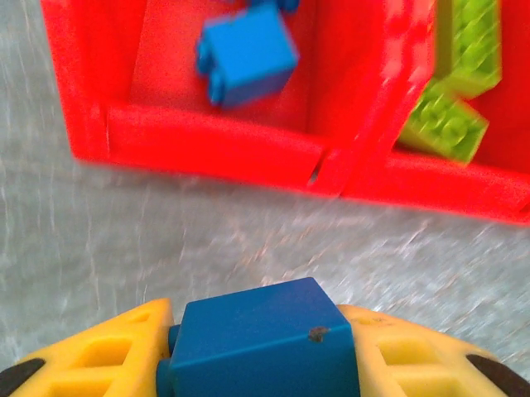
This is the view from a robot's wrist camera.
1. Depth reading at the lime green brick near (444, 127) (inches)? No need to be exact. Tell me briefly.
7 in, roughly.
2. Teleop here, how wide is the small blue studded plastic brick near (247, 55) so I can set the jaws (inches)? No need to be exact. Tell me briefly.
Something like 2 in.
3. Looking at this photo, what's the depth of the small blue studded plastic brick near (247, 55) (inches)? No need to be exact. Tell me briefly.
Maybe 6 in.
4. What's the 3D distance the lime green brick near (444, 127) to the small blue studded plastic brick near (247, 55) (inches)? No need to be exact. Answer in a sentence.
That's roughly 5 in.
